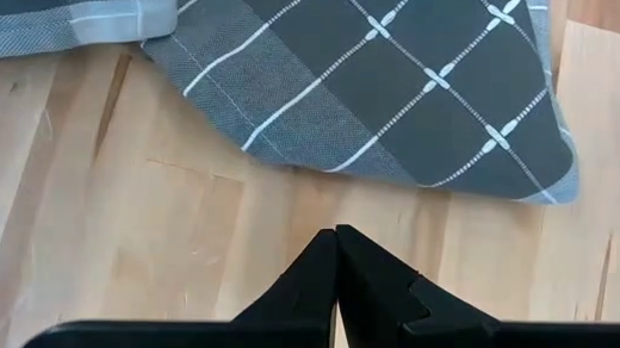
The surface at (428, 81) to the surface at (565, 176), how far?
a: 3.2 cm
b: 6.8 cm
b
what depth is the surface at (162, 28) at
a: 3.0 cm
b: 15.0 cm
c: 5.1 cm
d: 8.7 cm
b
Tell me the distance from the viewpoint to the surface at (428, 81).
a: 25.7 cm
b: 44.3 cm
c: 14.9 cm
c
